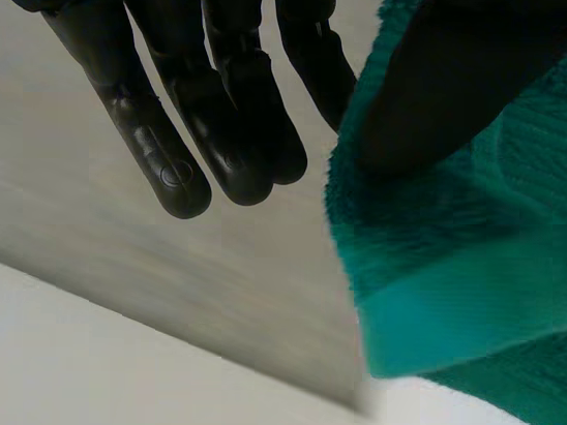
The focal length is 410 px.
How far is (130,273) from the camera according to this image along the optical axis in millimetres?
573

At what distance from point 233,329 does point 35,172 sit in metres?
0.347

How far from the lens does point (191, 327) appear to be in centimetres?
58.7

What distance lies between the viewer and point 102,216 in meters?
0.559

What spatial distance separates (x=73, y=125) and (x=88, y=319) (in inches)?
10.12

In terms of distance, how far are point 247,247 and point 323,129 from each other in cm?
19.3

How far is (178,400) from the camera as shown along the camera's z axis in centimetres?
46.2

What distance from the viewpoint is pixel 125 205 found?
0.557 metres

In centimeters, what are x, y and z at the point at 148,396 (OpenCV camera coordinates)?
(-14.9, 20.4, 44.8)

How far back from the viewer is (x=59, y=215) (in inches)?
21.95

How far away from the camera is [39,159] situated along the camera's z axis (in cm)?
54.5

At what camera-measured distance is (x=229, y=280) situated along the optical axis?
1.895 ft

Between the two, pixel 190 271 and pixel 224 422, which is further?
pixel 190 271

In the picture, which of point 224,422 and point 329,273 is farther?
point 329,273

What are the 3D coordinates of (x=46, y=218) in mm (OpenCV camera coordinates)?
(-326, 9, 558)

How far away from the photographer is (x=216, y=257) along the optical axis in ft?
1.876

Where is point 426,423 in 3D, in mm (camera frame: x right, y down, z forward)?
(169, 250, 475)

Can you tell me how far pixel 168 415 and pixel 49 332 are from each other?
7.30 inches

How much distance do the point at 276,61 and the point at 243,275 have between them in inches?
11.62

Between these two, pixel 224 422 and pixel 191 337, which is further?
pixel 191 337

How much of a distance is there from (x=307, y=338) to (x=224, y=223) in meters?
0.208
